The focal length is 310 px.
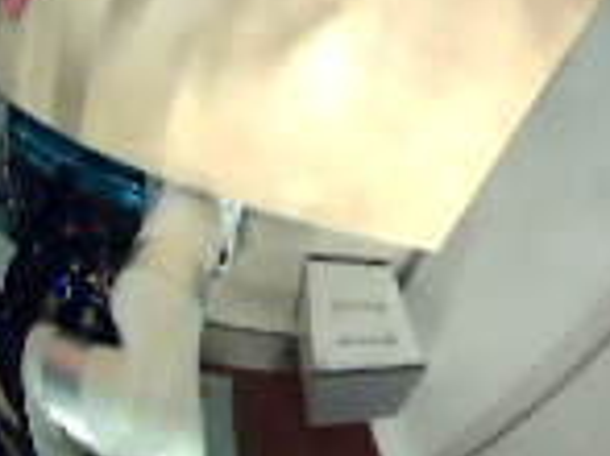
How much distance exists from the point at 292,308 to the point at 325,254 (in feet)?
1.455

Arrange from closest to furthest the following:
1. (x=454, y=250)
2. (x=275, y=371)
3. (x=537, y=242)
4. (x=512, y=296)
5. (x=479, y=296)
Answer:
(x=537, y=242), (x=512, y=296), (x=479, y=296), (x=454, y=250), (x=275, y=371)

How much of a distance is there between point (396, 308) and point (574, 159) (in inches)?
35.76

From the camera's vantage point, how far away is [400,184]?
0.381 m

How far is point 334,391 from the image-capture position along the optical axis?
44.20 inches

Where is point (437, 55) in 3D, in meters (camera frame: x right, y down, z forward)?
(0.121, -0.181, 0.278)

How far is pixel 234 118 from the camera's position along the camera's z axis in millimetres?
343

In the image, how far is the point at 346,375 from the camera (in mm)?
1052

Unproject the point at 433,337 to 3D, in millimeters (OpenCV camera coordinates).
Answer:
(454, 445, 1152)

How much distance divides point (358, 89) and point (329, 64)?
0.130 ft

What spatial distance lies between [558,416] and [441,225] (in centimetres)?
65.9

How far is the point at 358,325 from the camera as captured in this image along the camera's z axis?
3.917ft

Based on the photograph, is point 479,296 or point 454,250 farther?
point 454,250

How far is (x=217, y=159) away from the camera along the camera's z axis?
375 mm

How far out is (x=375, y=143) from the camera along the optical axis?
349 millimetres

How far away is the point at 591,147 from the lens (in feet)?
1.733

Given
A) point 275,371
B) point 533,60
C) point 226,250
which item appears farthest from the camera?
point 275,371

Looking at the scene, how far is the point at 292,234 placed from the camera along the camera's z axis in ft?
4.631

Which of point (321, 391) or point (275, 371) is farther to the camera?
point (275, 371)

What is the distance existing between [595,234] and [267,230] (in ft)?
3.962

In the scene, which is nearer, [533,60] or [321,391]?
[533,60]

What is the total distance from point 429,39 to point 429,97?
0.213ft

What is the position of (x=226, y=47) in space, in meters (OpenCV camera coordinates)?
(-0.092, -0.163, 0.300)
